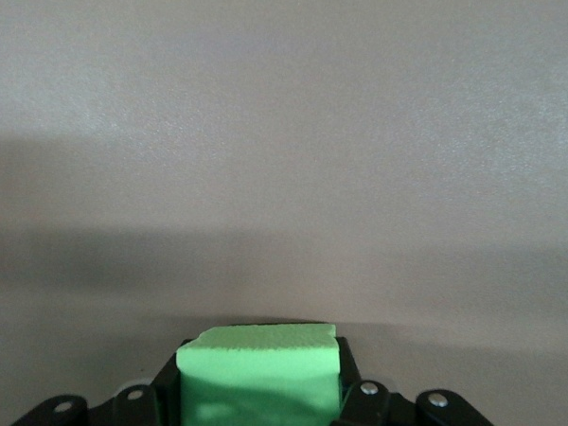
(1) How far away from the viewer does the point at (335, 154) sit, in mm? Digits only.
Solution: 181
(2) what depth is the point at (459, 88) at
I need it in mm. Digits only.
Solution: 173
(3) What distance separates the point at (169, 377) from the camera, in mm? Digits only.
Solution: 124
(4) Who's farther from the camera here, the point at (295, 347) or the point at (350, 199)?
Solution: point at (350, 199)
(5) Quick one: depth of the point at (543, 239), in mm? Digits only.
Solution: 172
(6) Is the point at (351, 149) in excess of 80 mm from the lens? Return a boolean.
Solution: True
